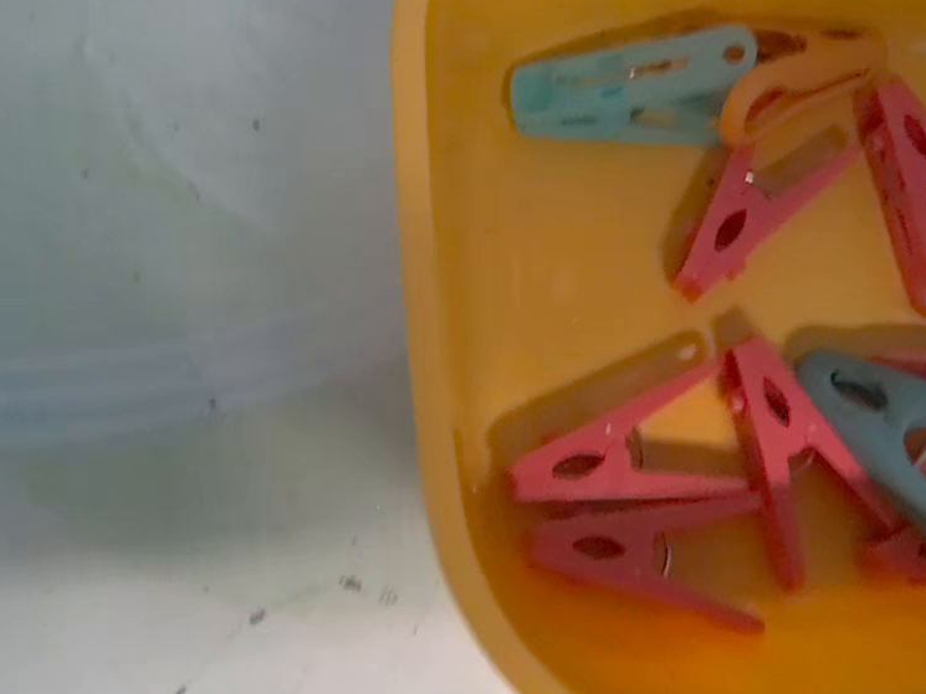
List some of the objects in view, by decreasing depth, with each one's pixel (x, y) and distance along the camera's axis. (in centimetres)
- orange clothespin: [798, 68], 19.8 cm
- teal clothespin: [674, 90], 19.5 cm

